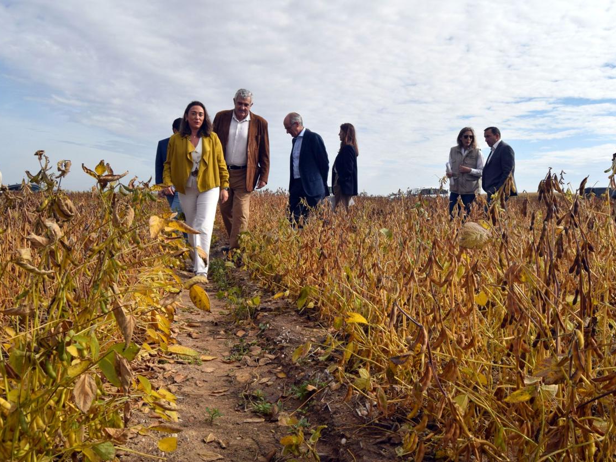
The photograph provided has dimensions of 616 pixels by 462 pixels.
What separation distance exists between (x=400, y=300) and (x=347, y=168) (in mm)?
4424

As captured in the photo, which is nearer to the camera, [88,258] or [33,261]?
[88,258]

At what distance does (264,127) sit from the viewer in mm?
6097

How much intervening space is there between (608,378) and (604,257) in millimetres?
1034

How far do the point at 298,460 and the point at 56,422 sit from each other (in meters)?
0.94

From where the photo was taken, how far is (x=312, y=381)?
8.57 ft

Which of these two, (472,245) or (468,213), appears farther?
(468,213)

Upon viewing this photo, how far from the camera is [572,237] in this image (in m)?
2.01

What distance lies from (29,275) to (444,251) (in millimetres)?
1838

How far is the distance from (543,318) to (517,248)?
705mm

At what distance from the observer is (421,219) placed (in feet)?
9.62

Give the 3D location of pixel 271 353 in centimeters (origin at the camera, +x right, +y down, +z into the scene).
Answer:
(-24, 82, 323)

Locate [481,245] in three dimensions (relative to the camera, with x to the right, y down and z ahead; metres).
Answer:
(0.49, 0.04, 1.35)

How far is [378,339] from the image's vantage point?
2351 millimetres

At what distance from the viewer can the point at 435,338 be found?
6.41 feet

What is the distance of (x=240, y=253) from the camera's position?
5674mm

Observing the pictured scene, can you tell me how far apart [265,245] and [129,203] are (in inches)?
120

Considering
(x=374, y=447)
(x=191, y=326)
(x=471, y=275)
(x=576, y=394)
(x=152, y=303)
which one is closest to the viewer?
(x=576, y=394)

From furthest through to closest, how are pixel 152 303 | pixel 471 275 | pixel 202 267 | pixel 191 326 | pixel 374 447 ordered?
pixel 202 267, pixel 191 326, pixel 152 303, pixel 374 447, pixel 471 275

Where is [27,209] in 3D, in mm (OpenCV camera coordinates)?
(-1878, -146, 3260)

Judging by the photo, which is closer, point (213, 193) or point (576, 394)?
point (576, 394)

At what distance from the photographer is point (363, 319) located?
169 centimetres

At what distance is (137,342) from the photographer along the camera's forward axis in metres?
3.03
